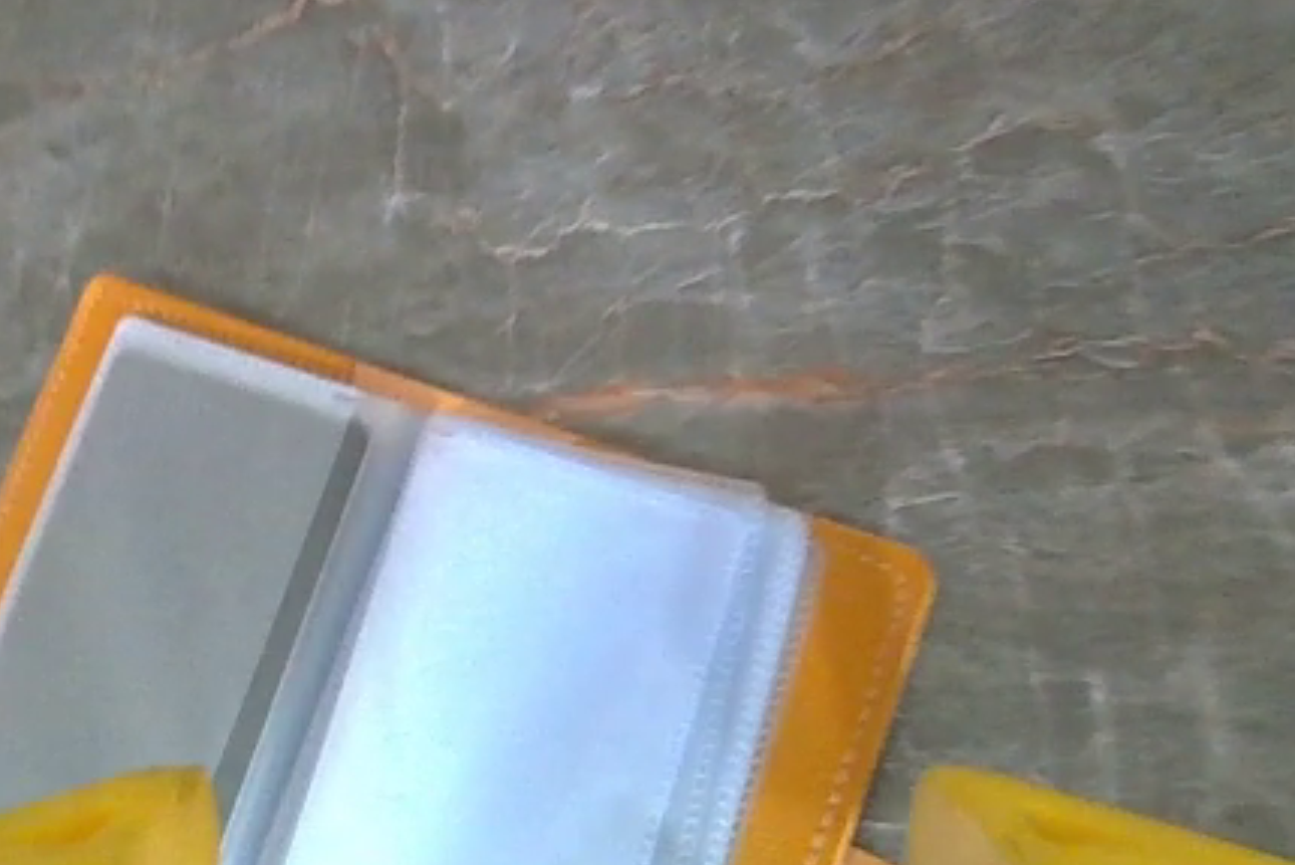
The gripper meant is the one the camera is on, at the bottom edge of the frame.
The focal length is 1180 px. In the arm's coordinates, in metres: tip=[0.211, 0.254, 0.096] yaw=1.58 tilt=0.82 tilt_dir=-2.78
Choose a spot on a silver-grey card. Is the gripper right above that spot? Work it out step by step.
Silver-grey card: pixel (143, 577)
Where the gripper would land: (758, 794)
Gap right in the image ≈ -0.104 m
Gap up in the image ≈ 0.034 m
Image right, in the arm's axes = (cos(yaw), sin(yaw)) = (cos(1.58), sin(1.58)) = (-0.009, 1.000)
Image up, in the arm's axes = (-sin(yaw), cos(yaw)) = (-1.000, -0.009)
Move = gap right * image right + gap up * image up = -0.104 * (-0.009, 1.000) + 0.034 * (-1.000, -0.009) = (-0.033, -0.104) m
New position = tip + move = (0.211, 0.254) + (-0.033, -0.104) = (0.178, 0.150) m
Distance to move = sqrt((-0.033)^2 + (-0.104)^2) = 0.109 m
Lined up (within 0.02 m)? 0.109 >= 0.02, so no
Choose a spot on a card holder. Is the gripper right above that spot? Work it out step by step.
Card holder: pixel (856, 697)
Where the gripper would land: (758, 794)
Gap right in the image ≈ 0.014 m
Gap up in the image ≈ 0.013 m
Image right, in the arm's axes = (cos(yaw), sin(yaw)) = (cos(1.58), sin(1.58)) = (-0.009, 1.000)
Image up, in the arm's axes = (-sin(yaw), cos(yaw)) = (-1.000, -0.009)
Move = gap right * image right + gap up * image up = 0.014 * (-0.009, 1.000) + 0.013 * (-1.000, -0.009) = (-0.013, 0.014) m
New position = tip + move = (0.211, 0.254) + (-0.013, 0.014) = (0.198, 0.268) m
Distance to move = sqrt((-0.013)^2 + 0.014^2) = 0.019 m
Lined up (within 0.02 m)? 0.019 < 0.02, so yes
